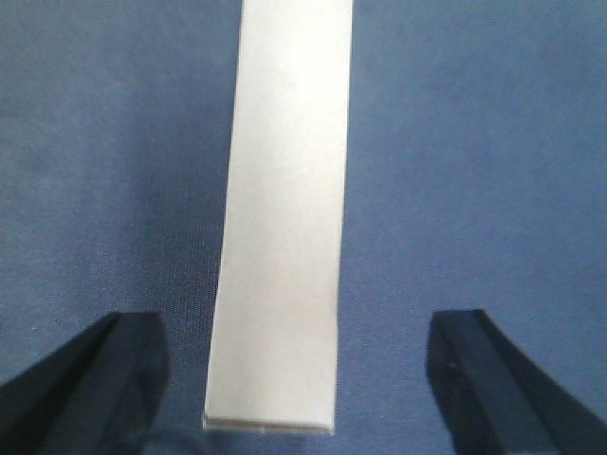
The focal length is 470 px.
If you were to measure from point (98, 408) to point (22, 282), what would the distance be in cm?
30.6

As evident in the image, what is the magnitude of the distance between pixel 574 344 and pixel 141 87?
39.2 cm

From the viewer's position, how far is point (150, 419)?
0.098 meters

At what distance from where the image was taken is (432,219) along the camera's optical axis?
1.224 ft

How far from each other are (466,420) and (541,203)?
13.69 inches

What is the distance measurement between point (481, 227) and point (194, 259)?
22.6 cm

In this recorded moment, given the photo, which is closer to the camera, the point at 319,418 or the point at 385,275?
the point at 319,418

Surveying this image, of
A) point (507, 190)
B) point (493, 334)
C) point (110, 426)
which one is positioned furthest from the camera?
point (507, 190)

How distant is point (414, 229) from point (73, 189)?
263mm

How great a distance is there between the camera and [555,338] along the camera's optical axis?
1.184 ft

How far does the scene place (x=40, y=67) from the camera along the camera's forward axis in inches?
14.65

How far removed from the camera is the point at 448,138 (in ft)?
1.280

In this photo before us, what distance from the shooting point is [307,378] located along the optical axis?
0.575 feet

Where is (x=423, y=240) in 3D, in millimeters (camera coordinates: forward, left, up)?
(369, -102, -24)

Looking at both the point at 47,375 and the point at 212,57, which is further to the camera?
the point at 212,57

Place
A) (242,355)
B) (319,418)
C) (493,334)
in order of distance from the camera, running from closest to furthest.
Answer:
1. (493,334)
2. (319,418)
3. (242,355)

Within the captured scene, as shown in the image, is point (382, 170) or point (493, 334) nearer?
point (493, 334)

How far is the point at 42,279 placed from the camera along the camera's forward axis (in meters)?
0.337

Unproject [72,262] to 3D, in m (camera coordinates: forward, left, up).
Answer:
(0.341, 0.160, -0.038)

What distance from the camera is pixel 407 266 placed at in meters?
0.363

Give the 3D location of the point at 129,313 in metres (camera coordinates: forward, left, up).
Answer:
(0.105, 0.037, -0.023)

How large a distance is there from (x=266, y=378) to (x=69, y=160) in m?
0.255

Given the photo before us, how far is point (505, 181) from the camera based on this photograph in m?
0.386
